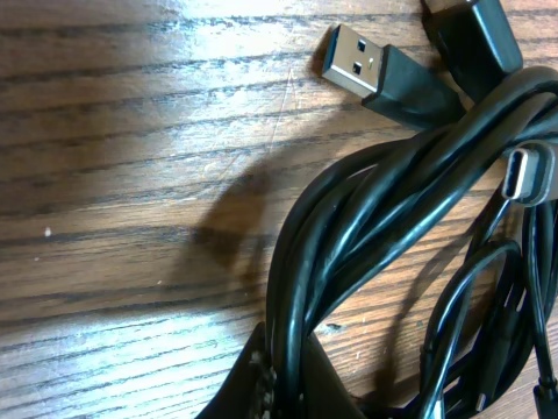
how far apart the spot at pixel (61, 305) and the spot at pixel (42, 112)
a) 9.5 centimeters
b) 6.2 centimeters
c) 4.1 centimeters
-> c
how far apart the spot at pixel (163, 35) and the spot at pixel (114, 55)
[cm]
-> 1.0 centimeters.
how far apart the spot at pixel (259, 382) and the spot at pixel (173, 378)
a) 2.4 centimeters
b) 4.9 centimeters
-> b
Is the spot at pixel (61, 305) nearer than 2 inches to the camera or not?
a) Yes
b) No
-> b
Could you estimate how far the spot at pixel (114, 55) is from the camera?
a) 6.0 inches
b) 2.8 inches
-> b
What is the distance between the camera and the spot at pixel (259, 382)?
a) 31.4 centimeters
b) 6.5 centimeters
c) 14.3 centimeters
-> b
